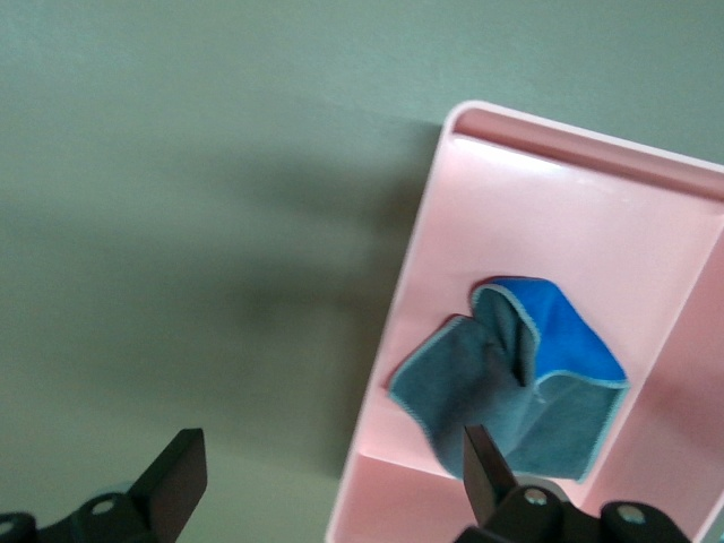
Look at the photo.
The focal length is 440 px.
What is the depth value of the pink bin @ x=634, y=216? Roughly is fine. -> 33 cm
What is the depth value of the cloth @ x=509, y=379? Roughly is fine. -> 32 cm
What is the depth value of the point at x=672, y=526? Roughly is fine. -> 9 cm
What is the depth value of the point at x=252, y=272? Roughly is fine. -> 37 cm
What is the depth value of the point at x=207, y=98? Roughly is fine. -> 33 cm
